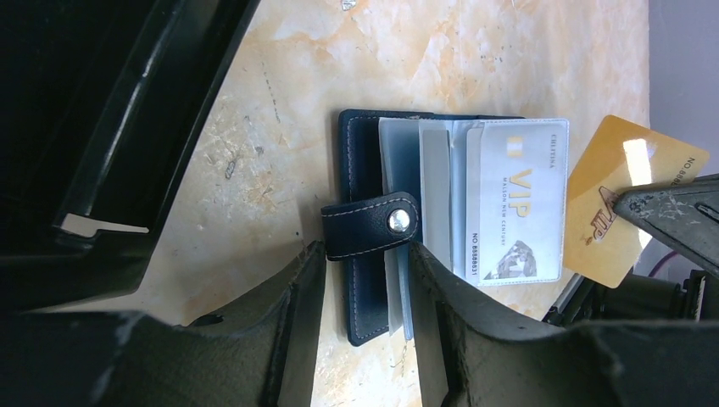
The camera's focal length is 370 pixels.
> Camera's-eye view: which sideways move, left or right, would carry the gripper clear of the orange-yellow credit card at <632, 157>?
left
> If the gripper must avoid moving toward the orange-yellow credit card at <632, 157>, should it shift left or right in the camera image?
left
